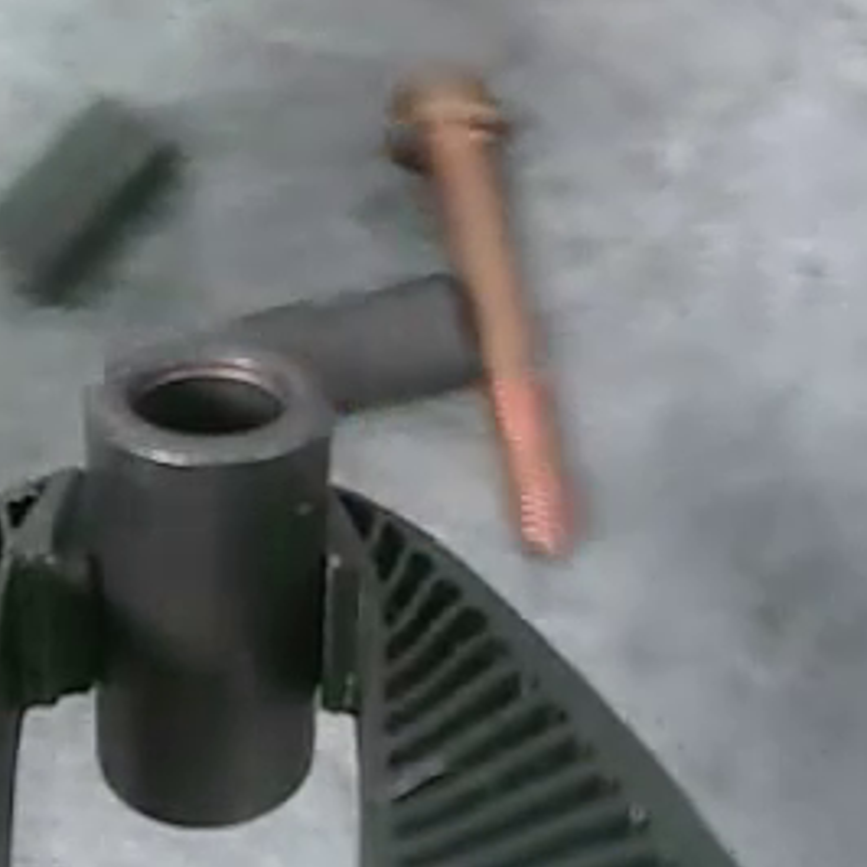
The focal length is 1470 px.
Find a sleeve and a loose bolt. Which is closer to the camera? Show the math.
Sleeve: pixel (197, 624), depth ≈ 11.6 cm
Loose bolt: pixel (484, 281), depth ≈ 22.3 cm
Comparison: 11.6 < 22.3
Closer: sleeve
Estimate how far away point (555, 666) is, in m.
0.103
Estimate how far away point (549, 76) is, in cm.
24.6
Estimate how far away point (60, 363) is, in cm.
24.1
